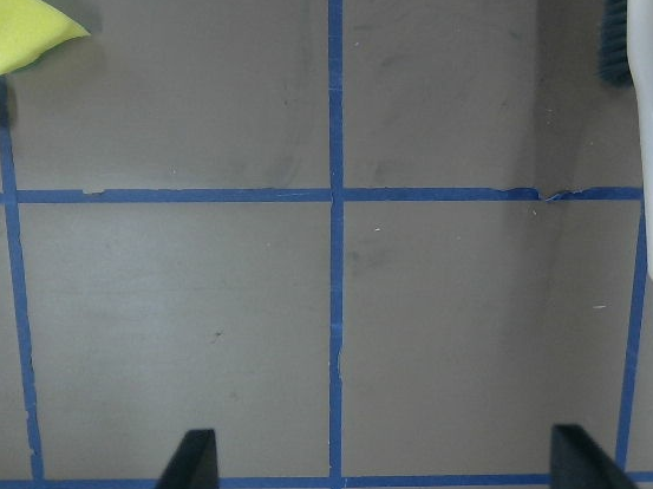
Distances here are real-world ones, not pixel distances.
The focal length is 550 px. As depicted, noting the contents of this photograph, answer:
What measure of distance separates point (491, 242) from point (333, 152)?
0.140m

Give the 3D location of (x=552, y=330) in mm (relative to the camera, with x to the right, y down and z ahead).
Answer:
(180, 68, 431)

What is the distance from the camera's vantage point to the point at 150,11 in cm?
39.1

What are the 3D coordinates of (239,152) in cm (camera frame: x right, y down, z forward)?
(-6.5, -6.8, 40.9)

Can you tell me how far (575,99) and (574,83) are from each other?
12 millimetres

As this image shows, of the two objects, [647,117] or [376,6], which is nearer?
[647,117]

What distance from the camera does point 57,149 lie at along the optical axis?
41.1 cm

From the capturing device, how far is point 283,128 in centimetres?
40.5

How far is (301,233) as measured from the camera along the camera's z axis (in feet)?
1.376

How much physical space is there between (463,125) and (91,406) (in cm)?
36.9

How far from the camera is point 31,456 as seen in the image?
459 mm

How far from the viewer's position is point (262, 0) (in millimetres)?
388

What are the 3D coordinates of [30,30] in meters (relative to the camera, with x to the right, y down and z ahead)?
(-0.200, -0.145, 0.372)

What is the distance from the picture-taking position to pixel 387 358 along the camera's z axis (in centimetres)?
43.8

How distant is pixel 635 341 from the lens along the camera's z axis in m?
0.431

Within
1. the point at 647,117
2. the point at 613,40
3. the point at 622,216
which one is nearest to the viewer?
the point at 647,117

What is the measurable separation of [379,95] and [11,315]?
0.333 m

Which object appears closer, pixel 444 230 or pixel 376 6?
pixel 376 6

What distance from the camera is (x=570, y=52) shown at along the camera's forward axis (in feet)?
1.280

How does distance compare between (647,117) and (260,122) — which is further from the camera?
(260,122)

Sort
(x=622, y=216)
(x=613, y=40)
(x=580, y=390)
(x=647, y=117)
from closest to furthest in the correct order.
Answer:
(x=647, y=117)
(x=613, y=40)
(x=622, y=216)
(x=580, y=390)

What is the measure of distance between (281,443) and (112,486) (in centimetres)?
14.6

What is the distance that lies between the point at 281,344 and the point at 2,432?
242mm
